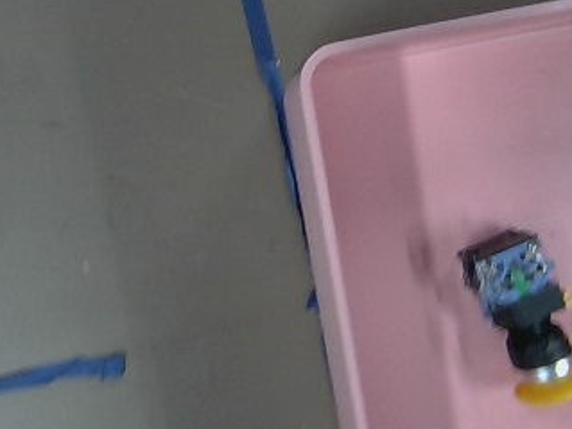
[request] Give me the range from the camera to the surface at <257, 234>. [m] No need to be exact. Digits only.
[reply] 0.41
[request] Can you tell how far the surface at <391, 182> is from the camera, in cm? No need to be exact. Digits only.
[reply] 41
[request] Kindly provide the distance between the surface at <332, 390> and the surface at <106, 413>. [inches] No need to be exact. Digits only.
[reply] 4
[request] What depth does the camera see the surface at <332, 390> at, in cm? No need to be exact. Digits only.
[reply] 42
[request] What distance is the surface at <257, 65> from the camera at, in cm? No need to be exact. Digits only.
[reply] 40
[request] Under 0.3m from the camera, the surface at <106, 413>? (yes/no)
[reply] No.
